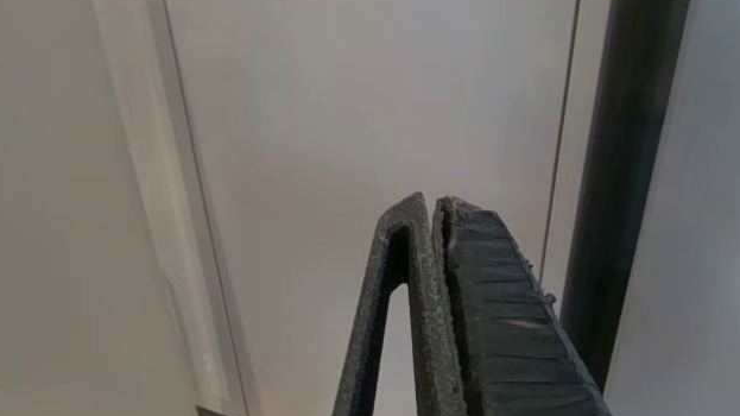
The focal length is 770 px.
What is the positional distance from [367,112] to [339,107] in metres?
0.024

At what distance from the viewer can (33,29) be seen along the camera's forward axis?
497 millimetres

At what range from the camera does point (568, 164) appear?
52.1cm

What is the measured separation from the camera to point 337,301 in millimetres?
709

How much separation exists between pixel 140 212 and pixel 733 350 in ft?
1.519

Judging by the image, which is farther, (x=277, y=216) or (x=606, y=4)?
(x=277, y=216)

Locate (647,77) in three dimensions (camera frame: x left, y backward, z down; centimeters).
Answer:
(-17.3, -47.8, -8.0)

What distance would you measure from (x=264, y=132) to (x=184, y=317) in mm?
310

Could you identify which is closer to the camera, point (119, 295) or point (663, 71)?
point (663, 71)

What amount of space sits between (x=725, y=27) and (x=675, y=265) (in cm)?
14.0

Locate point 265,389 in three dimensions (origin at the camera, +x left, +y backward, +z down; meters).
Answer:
(0.119, -0.856, 0.207)

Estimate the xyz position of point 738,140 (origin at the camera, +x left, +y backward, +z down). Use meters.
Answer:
(-0.208, -0.431, -0.037)

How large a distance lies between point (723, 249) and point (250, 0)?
35.3cm

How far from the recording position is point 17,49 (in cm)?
48.9

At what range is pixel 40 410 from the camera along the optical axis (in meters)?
0.583

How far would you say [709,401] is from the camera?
49.2 cm

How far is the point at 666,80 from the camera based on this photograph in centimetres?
46.6

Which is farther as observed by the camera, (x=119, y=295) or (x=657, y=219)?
(x=119, y=295)

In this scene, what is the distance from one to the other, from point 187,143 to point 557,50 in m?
0.336

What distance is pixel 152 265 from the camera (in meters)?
0.675

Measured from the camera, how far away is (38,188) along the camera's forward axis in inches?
20.97
